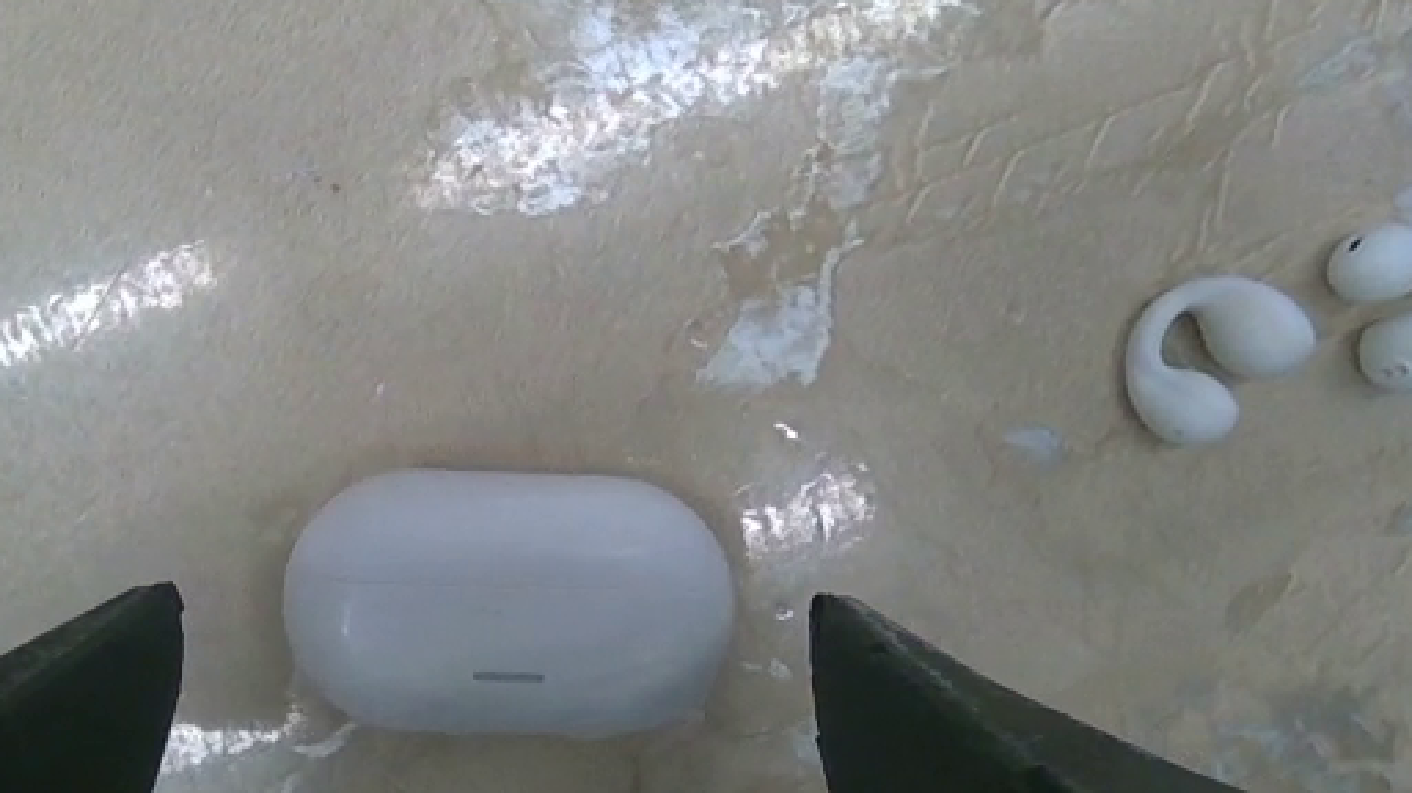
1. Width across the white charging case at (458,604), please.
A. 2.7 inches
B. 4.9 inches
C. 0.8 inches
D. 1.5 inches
D. 1.5 inches
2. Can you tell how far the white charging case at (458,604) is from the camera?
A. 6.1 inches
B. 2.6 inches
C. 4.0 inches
A. 6.1 inches
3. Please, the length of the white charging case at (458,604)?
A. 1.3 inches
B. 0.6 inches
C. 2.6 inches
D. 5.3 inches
C. 2.6 inches
